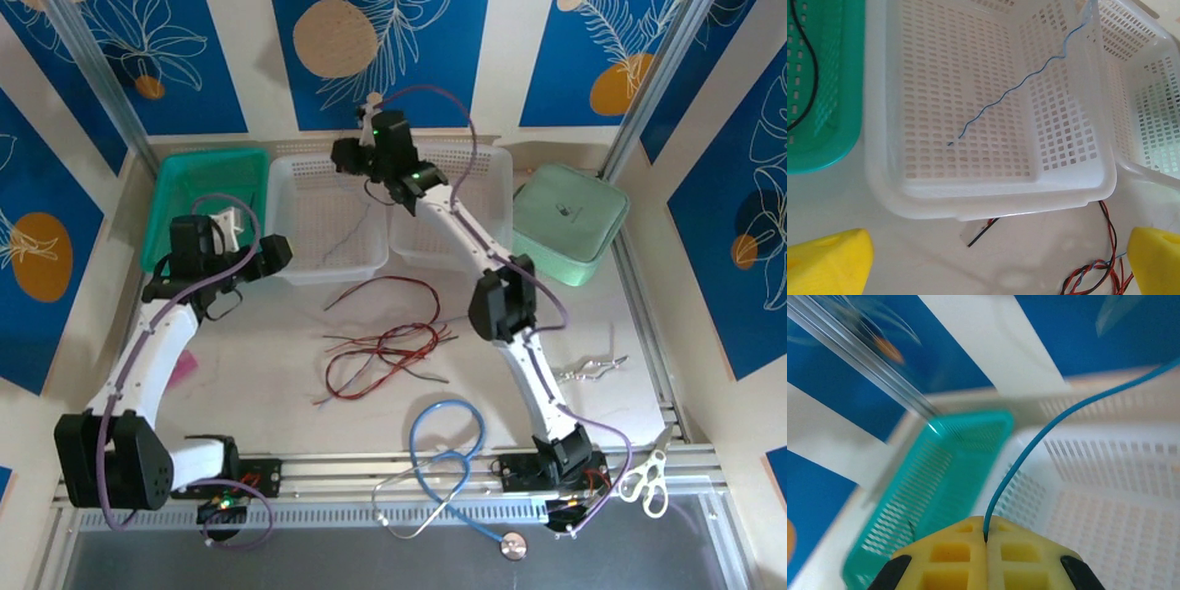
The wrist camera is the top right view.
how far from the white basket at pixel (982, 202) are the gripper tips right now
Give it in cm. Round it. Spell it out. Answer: eleven centimetres
